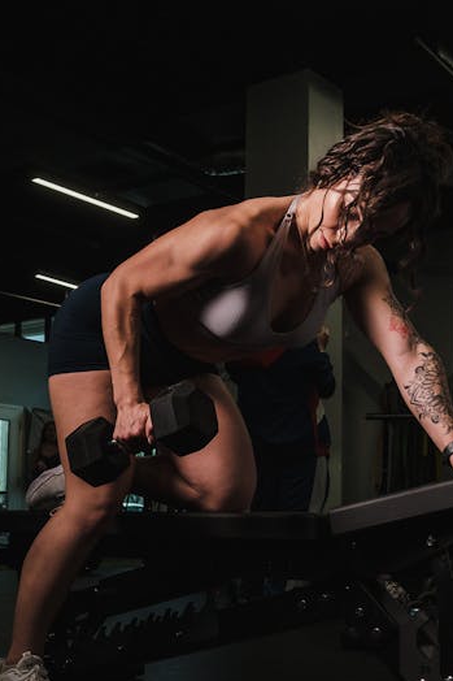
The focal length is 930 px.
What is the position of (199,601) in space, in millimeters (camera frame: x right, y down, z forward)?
(-122, 1207, 4232)

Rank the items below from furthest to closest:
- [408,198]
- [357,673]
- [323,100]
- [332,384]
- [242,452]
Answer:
[323,100], [332,384], [357,673], [242,452], [408,198]

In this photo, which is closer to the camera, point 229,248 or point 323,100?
point 229,248

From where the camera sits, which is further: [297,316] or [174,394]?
[297,316]

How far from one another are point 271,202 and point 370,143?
0.64 feet

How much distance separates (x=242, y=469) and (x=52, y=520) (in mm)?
403

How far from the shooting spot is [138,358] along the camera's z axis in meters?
1.60

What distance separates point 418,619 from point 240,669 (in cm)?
125

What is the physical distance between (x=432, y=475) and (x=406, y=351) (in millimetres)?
5124

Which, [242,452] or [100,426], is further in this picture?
[242,452]

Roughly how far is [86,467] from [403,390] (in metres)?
0.66

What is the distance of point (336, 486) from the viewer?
5724 mm

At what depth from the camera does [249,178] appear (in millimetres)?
5783

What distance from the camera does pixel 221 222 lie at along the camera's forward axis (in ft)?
5.16

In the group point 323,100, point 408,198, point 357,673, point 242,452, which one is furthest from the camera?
point 323,100

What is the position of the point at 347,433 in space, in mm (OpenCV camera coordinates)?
(1052, 820, 8254)

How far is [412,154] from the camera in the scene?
1604 mm

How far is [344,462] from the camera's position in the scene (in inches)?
324

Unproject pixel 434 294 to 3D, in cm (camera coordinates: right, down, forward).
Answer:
(180, -38, 847)

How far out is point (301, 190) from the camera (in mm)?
1741

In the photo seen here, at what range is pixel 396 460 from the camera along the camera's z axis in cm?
701

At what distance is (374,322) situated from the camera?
73.4 inches

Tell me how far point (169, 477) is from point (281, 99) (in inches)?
165
